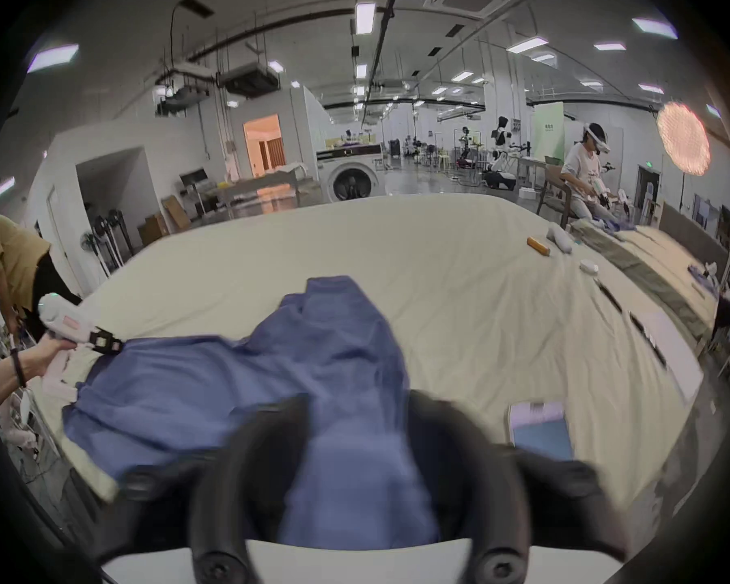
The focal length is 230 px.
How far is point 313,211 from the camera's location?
90.2 centimetres

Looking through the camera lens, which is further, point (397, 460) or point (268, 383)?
point (268, 383)

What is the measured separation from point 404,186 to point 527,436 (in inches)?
194.91

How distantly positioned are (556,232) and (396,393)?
25.81 inches

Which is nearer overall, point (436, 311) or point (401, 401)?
point (401, 401)

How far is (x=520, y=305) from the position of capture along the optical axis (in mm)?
316

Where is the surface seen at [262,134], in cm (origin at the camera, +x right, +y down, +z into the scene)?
(-312.8, -485.9, 559.0)

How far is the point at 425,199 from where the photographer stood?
91.3 centimetres

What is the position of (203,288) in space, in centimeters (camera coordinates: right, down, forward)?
(-38.4, -0.9, 46.1)

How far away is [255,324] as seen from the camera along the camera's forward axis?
341 millimetres

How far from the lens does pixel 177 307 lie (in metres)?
0.405

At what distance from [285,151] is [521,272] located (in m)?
7.185

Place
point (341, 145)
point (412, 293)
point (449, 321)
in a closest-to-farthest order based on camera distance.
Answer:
point (449, 321), point (412, 293), point (341, 145)

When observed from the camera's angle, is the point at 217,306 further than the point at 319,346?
Yes

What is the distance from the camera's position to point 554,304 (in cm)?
30.5

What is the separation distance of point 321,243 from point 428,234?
278 millimetres

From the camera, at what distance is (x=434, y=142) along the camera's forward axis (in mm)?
6748

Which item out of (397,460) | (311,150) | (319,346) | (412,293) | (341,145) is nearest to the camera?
(397,460)

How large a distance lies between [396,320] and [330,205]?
0.785 m

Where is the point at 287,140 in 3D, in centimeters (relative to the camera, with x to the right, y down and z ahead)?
(-223.6, -439.6, 551.5)

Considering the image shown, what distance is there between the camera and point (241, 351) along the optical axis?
0.278 m

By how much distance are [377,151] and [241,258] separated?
1736mm

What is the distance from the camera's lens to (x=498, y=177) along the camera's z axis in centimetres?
374.8
